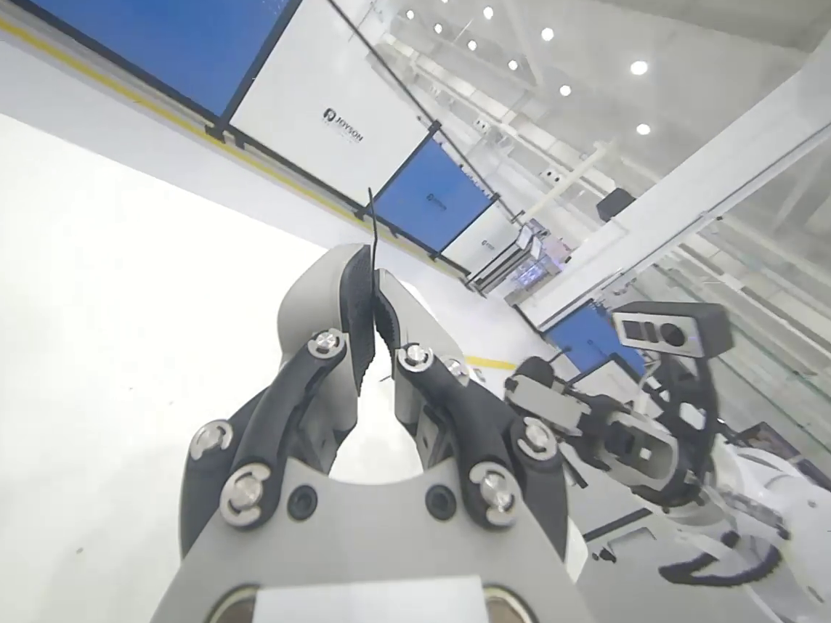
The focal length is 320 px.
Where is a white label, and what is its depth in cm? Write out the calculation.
Position in the image: (433, 603)
Endpoints: (256, 603), (484, 603)
Apparent size = 484 - 256 = 228 px
Actual size ≈ 3.5 cm
Distance from the camera = focal length · actual size / apparent size = 320 · 3.5 / 228 = 4.9 cm
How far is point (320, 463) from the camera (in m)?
0.09
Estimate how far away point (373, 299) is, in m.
0.11
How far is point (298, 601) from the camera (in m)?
0.05
